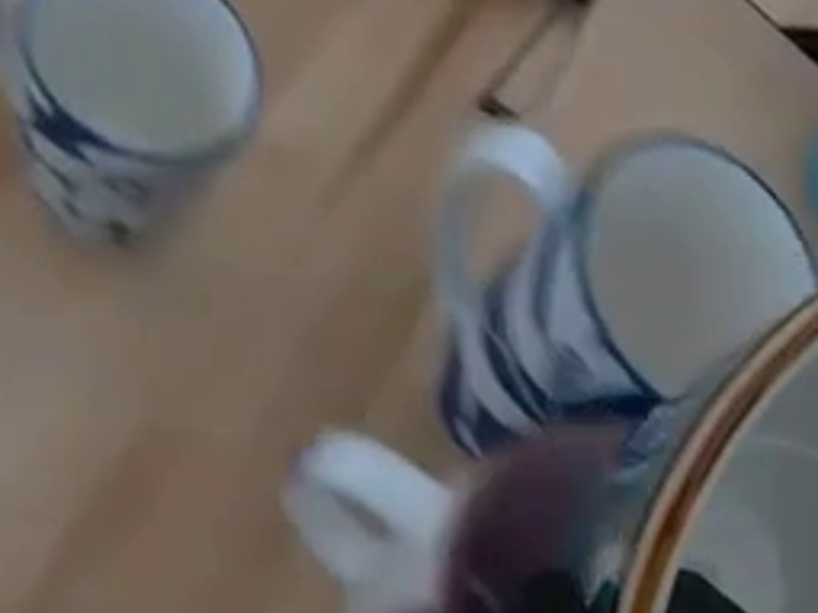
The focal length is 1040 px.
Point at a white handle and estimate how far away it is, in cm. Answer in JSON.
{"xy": [367, 502], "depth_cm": 24.6}
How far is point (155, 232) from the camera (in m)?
0.442
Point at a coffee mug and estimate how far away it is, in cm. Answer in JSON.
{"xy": [123, 49], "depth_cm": 37.6}
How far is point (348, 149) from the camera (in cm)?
54.1
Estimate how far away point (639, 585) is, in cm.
9.1
